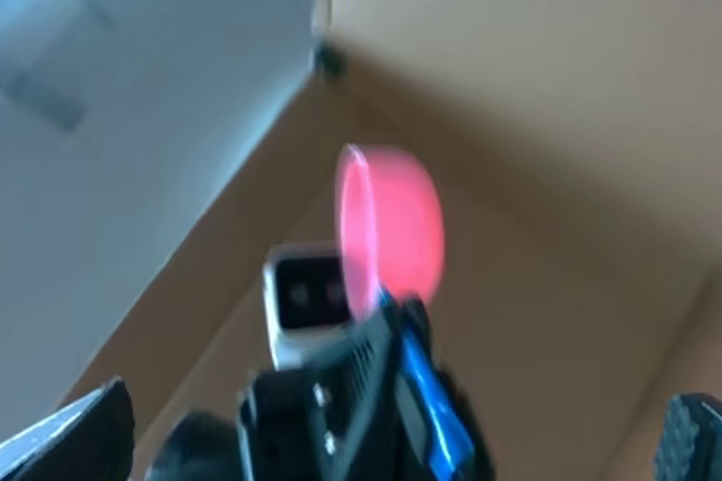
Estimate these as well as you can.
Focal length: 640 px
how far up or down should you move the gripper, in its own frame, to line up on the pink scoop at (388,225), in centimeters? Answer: 4.1 cm down
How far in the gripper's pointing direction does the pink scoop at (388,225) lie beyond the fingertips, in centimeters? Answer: 13.9 cm
